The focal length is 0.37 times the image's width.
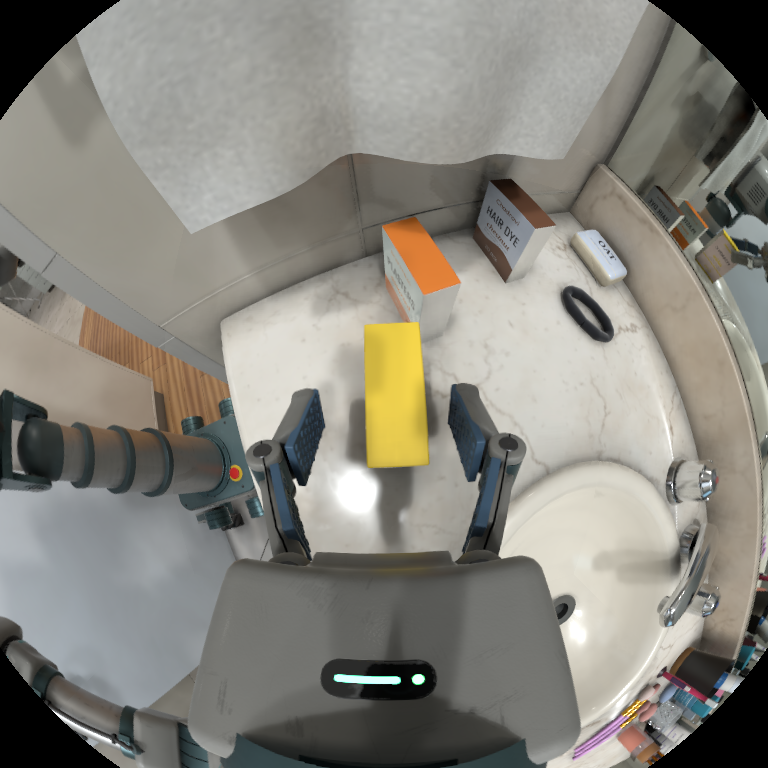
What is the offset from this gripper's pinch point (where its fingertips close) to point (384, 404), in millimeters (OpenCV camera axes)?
(0, -7, -8)

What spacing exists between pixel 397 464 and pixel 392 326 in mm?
66

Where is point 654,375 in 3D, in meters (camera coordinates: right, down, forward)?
(0.332, -0.010, 0.230)

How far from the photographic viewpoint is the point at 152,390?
1.11m

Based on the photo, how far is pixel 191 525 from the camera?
81.7cm

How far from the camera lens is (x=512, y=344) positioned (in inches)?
9.71

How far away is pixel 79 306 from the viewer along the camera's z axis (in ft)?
4.88

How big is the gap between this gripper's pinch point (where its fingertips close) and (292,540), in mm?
76

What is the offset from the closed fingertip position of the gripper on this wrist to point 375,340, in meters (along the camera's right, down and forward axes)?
(-0.005, -0.038, 0.001)

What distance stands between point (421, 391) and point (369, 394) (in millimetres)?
24

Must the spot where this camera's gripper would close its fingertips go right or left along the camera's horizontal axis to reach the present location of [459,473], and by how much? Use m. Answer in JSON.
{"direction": "right", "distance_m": 0.062}

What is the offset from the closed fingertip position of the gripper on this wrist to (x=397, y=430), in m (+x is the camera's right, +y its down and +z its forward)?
(0.005, 0.004, -0.011)

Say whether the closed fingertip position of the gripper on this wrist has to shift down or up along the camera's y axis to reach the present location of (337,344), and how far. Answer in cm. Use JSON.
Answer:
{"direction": "up", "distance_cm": 5.3}

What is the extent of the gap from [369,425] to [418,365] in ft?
0.12

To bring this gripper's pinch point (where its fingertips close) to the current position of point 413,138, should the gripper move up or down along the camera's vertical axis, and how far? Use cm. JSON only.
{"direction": "up", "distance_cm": 12.9}

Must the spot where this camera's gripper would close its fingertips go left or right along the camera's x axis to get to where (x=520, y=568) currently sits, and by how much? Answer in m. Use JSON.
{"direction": "right", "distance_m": 0.027}

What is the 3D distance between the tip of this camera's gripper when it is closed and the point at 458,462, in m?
0.12

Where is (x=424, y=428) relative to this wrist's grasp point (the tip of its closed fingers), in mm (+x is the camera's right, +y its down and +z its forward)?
(18, 4, -11)

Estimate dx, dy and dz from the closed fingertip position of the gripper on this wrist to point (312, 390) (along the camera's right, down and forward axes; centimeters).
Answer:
(-3.6, -1.3, 0.0)

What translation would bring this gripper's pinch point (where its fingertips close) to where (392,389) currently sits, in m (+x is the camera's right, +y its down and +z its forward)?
(0.003, -0.014, -0.006)
